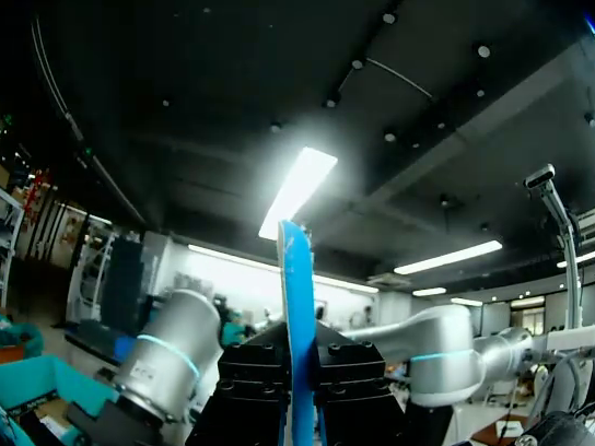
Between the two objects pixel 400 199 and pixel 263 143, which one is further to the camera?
pixel 400 199

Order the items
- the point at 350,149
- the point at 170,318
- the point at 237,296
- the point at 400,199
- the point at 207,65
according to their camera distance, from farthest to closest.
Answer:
the point at 237,296, the point at 400,199, the point at 350,149, the point at 207,65, the point at 170,318

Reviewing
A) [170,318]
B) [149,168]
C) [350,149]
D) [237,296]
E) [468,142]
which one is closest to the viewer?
[170,318]

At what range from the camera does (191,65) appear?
1.57 m

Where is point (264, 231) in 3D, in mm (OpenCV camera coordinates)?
(-461, 111, 3187)

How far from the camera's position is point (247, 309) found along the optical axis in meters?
4.24

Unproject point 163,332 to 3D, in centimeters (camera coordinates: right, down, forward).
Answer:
(-16.5, 13.0, 22.5)

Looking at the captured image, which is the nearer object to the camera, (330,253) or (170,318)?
(170,318)

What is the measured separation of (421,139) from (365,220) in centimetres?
162.5

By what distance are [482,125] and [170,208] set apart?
482.7 centimetres

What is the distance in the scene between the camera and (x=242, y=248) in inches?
170.14

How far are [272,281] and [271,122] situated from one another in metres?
3.21

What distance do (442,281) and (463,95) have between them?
4.83 meters

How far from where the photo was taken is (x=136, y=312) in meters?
1.33

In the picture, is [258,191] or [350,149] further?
[258,191]

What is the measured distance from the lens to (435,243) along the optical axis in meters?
3.23

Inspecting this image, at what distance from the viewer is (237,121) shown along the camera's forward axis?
7.168 feet

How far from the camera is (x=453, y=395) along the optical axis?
23.1cm

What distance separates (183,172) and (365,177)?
248.4 cm

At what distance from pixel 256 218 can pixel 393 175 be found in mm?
2445

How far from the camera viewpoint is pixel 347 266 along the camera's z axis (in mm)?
4607

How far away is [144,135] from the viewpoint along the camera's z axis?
7.961 feet

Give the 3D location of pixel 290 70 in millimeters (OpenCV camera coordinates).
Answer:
(-62, -1254, 1598)
